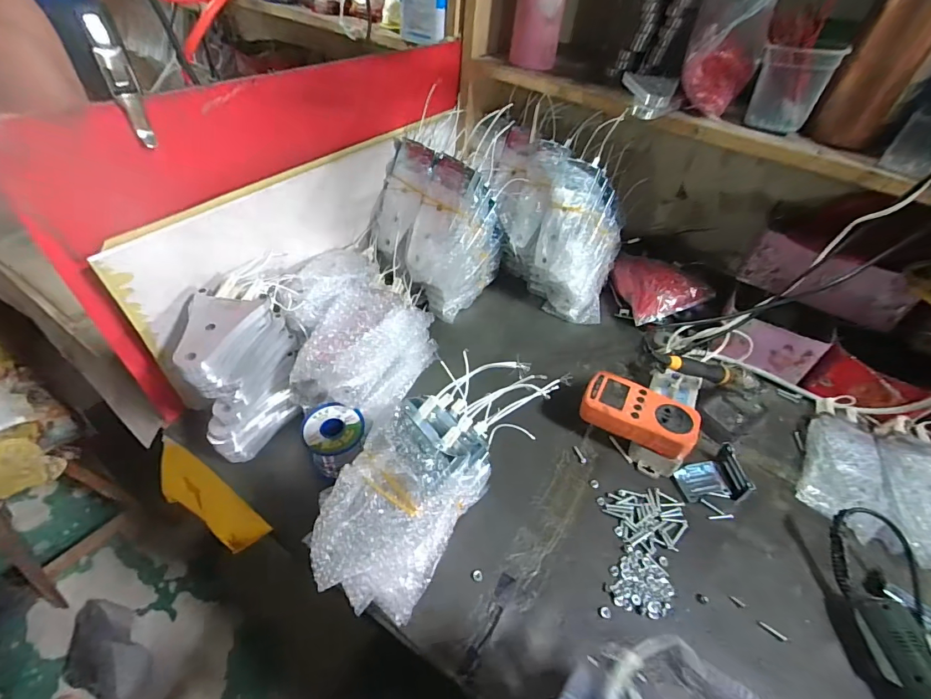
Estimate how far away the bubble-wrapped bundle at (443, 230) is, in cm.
64.6
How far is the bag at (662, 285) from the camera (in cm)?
71.1
